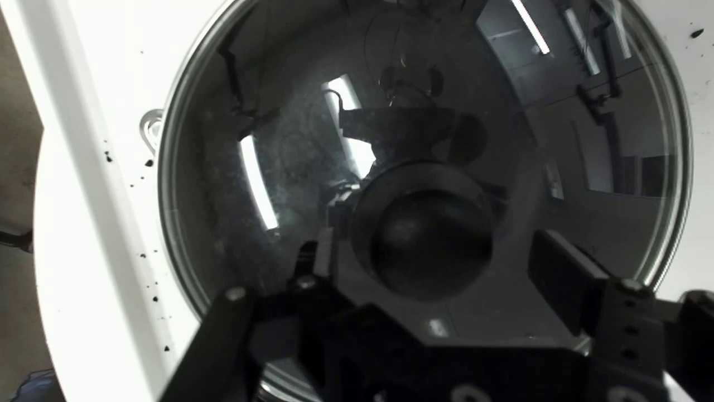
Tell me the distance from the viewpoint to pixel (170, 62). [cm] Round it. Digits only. 30
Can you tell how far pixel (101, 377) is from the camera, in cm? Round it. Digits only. 39
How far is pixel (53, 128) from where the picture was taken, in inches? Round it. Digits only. 12
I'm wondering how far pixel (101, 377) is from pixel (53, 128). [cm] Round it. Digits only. 24
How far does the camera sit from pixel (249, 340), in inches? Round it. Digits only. 4
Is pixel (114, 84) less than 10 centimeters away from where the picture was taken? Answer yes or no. No
